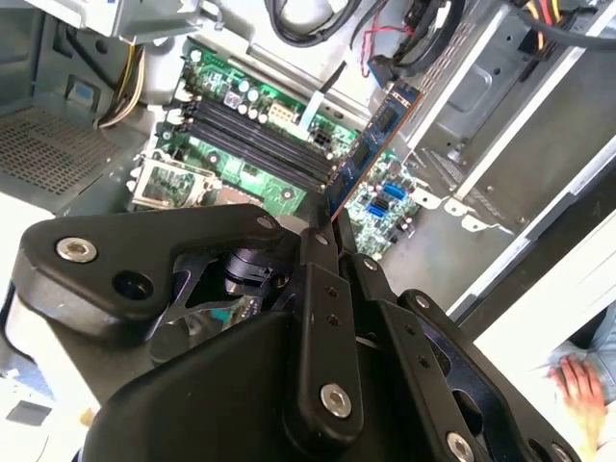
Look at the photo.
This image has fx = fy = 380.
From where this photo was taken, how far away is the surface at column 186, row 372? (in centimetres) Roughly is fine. 6 cm
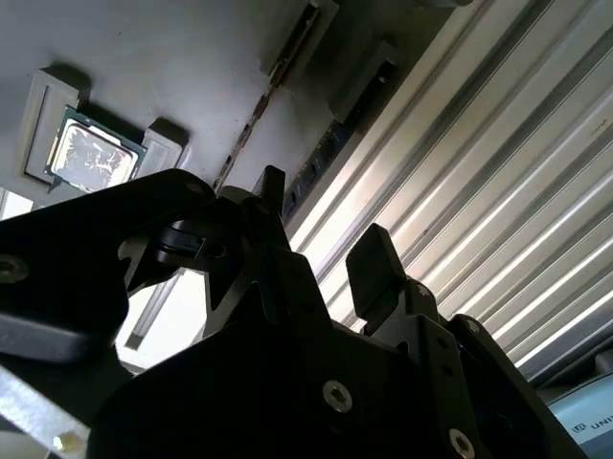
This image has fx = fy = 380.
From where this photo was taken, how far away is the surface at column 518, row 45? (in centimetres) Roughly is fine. 17 cm
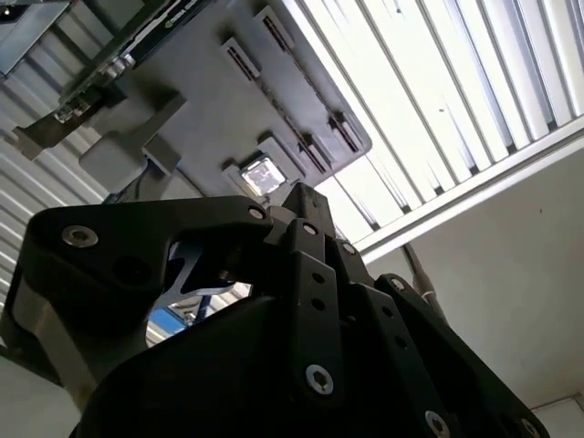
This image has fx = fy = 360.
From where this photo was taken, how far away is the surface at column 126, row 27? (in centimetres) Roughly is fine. 30 cm
